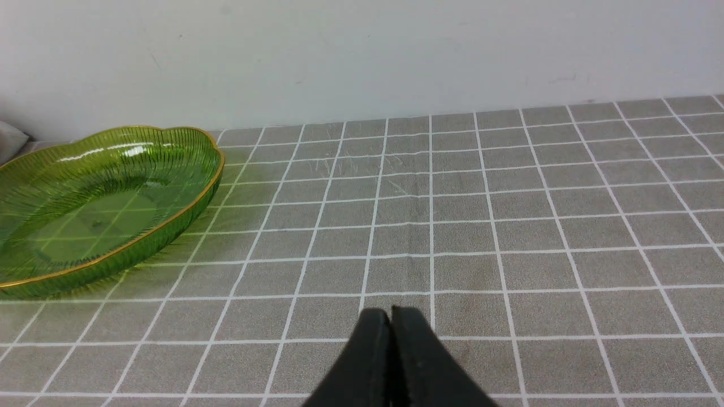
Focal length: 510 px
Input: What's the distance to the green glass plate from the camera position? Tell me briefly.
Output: It's roughly 462 millimetres from the lens.
